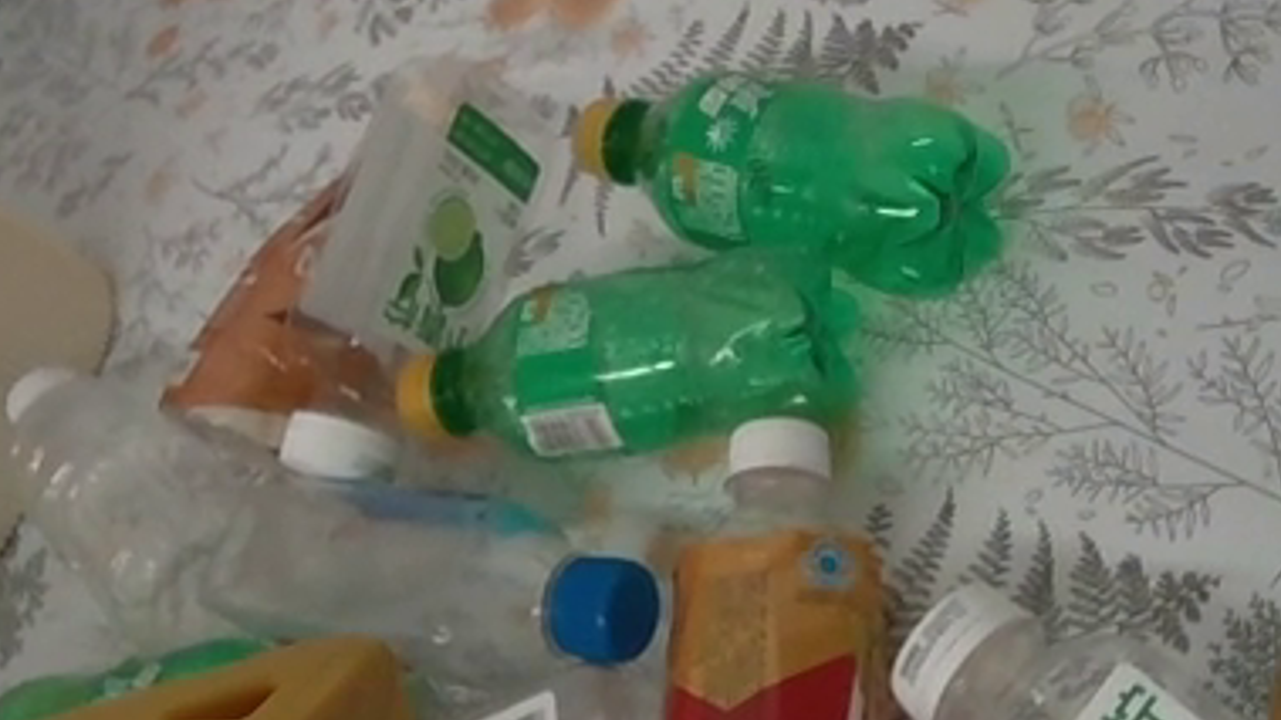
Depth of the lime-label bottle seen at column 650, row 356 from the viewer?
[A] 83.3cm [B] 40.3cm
[B]

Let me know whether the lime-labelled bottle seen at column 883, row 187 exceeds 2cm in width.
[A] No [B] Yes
[B]

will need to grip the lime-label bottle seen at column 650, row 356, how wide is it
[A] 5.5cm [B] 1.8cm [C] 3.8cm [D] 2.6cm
[A]

